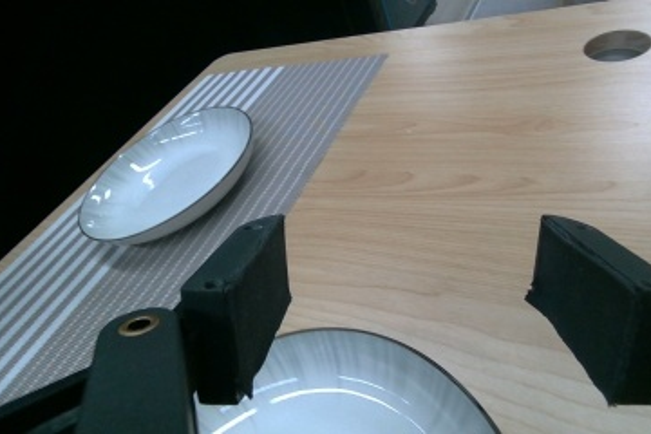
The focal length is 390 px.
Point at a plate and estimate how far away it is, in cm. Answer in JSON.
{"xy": [167, 179], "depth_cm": 41.1}
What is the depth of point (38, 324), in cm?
32.1
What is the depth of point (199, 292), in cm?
6.7
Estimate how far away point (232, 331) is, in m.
0.07
